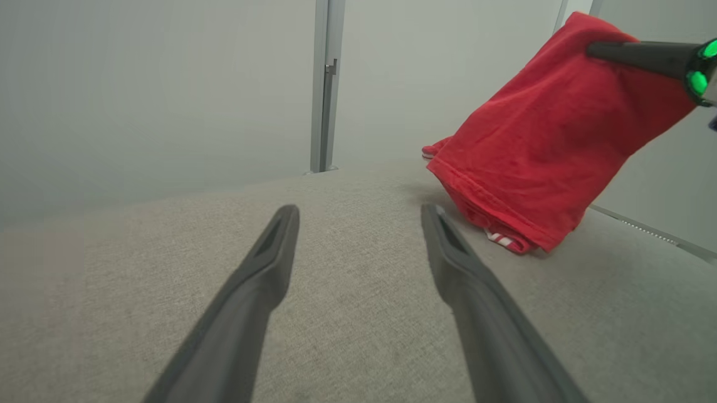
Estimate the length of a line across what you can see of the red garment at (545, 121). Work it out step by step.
True size ≈ 13.4 cm
Edges: (508, 82), (606, 184)
Size in the image = √((606 − 508)² + (184 − 82)²) = 141 px
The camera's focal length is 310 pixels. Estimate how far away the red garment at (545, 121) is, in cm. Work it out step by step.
Distance from the camera = focal length × true size ÷ size in the image = 310 × 13.4 ÷ 141 = 29.5 cm
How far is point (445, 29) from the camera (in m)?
0.859
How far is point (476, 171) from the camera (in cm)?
31.3
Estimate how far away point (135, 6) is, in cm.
44.7
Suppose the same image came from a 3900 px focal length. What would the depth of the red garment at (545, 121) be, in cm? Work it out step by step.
Distance from the camera = focal length × true size ÷ size in the image = 3900 × 13.4 ÷ 141 = 370.6 cm
